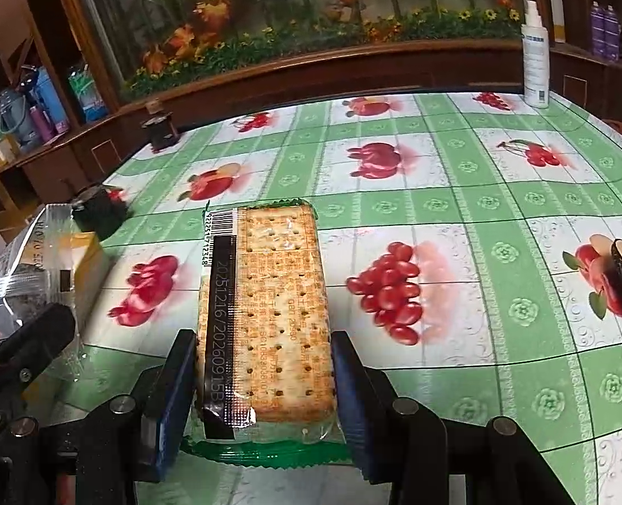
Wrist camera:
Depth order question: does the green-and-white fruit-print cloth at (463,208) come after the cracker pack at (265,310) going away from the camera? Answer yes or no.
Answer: yes
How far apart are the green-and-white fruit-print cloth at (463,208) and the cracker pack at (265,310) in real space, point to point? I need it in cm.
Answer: 24.4 centimeters
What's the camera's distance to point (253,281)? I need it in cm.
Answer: 12.6 centimeters
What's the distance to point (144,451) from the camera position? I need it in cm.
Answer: 6.2 centimeters
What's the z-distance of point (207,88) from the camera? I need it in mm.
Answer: 1174 millimeters
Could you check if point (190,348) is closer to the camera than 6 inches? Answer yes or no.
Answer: yes
